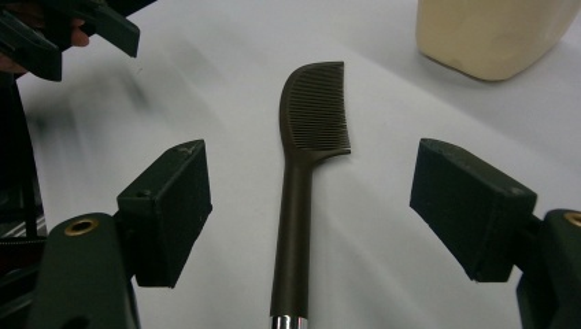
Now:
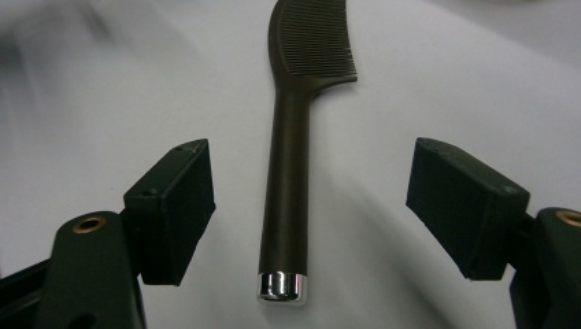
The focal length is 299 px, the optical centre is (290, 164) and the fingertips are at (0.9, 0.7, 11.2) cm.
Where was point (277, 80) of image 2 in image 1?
[285, 151]
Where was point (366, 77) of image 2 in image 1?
[359, 149]
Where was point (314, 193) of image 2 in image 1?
[315, 249]
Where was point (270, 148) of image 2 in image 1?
[280, 211]
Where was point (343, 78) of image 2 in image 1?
[340, 151]
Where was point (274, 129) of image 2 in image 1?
[283, 195]
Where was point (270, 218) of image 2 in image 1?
[279, 271]
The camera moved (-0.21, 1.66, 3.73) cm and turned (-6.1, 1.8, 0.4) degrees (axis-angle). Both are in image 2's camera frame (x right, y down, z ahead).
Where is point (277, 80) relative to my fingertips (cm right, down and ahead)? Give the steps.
Same point in image 1: (285, 151)
Lens distortion: small
Without the rotation = (285, 151) rotated by (6.1, -1.8, -0.4) degrees = (275, 119)
Disparity in y = 119 − 80 = 39 px
Pixels from centre = 119 − 164 = -45 px
Depth = (focal length × move down − pixels from centre × move ahead) ÷ disparity = (299 × 1.66 − (-45) × 3.73) ÷ 39 = (496.34 − (-167.85)) ÷ 39 = 664.19 ÷ 39 = 17.0 cm
Right of the camera = (x − centre x) × depth ÷ focal length = (277 − 290) × 17.0 ÷ 299 = -0.7 cm
Down from the camera = (y − centre y) × depth ÷ focal length = (80 − 164) × 17.0 ÷ 299 = -4.8 cm
Offset = (right, down, depth) − fingertips = (-0.7, -4.8, 17.0) − (0.9, 0.7, 11.2) = (-1.6, -5.5, 5.8) cm
Would closing now pinch that exact spot? no
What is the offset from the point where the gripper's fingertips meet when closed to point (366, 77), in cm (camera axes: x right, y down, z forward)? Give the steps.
Same point in image 1: (359, 149)
Lens distortion: small
Without the rotation = (359, 149) rotated by (6.1, -1.8, -0.4) degrees = (350, 117)
Disparity in y = 117 − 77 = 40 px
Pixels from centre = 117 − 164 = -47 px
Depth = (focal length × move down − pixels from centre × move ahead) ÷ disparity = (299 × 1.66 − (-47) × 3.73) ÷ 40 = (496.34 − (-175.31)) ÷ 40 = 671.65 ÷ 40 = 16.8 cm
Right of the camera = (x − centre x) × depth ÷ focal length = (366 − 290) × 16.8 ÷ 299 = 4.3 cm
Down from the camera = (y − centre y) × depth ÷ focal length = (77 − 164) × 16.8 ÷ 299 = -4.9 cm
Offset = (right, down, depth) − fingertips = (4.3, -4.9, 16.8) − (0.9, 0.7, 11.2) = (3.4, -5.6, 5.6) cm
Would closing now pinch that exact spot? no
